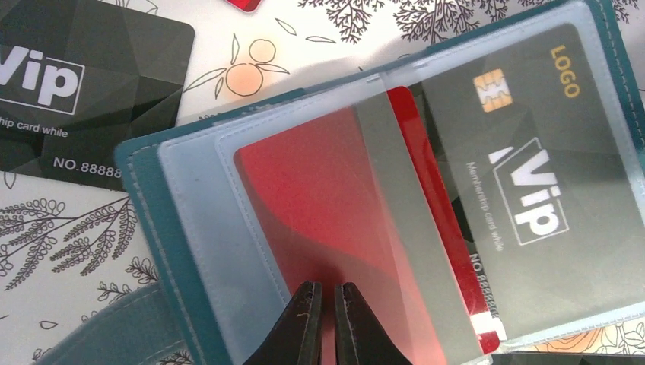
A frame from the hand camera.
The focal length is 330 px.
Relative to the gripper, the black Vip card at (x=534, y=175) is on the right.
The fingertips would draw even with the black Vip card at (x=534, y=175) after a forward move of 0.7 inches.
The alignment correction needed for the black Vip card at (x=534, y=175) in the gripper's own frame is 2.4 inches to the right and 1.3 inches up.
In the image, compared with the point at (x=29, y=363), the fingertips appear higher.
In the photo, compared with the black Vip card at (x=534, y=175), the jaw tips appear lower.
